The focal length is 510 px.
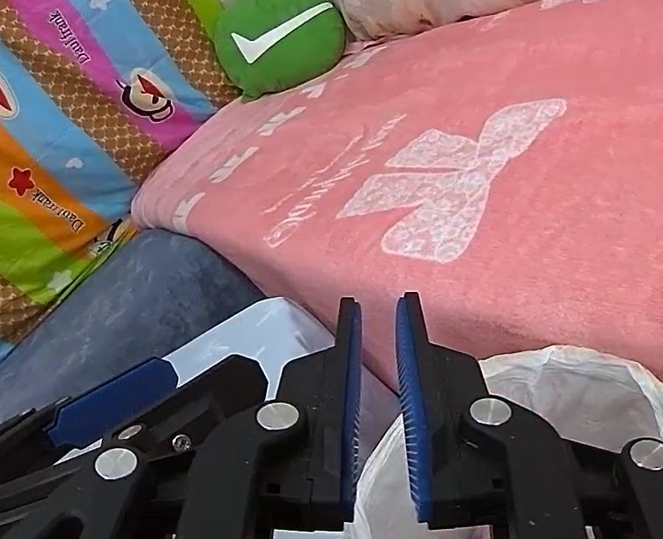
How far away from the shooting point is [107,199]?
1.205 meters

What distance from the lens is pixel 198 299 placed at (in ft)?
3.153

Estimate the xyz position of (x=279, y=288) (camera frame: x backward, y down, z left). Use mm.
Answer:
(-767, 29, 77)

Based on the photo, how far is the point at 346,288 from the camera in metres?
0.557

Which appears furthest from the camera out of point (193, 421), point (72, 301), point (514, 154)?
point (72, 301)

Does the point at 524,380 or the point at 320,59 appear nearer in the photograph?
the point at 524,380

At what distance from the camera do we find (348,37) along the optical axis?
1.281m

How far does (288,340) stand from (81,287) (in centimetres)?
83.3

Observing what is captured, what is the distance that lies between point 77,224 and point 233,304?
48.5cm

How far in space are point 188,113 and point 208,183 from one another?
1.275 ft

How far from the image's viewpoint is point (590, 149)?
0.462 metres

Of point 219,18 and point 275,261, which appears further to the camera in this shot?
point 219,18

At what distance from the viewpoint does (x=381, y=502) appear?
0.362 metres

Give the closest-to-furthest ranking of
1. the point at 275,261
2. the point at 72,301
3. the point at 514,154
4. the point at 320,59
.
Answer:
1. the point at 514,154
2. the point at 275,261
3. the point at 72,301
4. the point at 320,59

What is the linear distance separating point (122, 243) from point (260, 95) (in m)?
0.543

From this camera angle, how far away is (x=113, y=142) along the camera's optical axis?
1.169m

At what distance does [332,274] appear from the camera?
576 millimetres

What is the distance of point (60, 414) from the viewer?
0.569 feet

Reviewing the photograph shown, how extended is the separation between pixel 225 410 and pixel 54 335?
108.7 centimetres

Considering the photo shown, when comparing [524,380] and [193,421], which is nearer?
[193,421]

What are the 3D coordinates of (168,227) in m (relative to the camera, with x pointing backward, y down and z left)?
(-1.095, -0.085, 0.359)

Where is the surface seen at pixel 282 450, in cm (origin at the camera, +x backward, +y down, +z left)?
(-7.8, 2.9, 0.8)

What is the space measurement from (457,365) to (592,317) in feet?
0.949
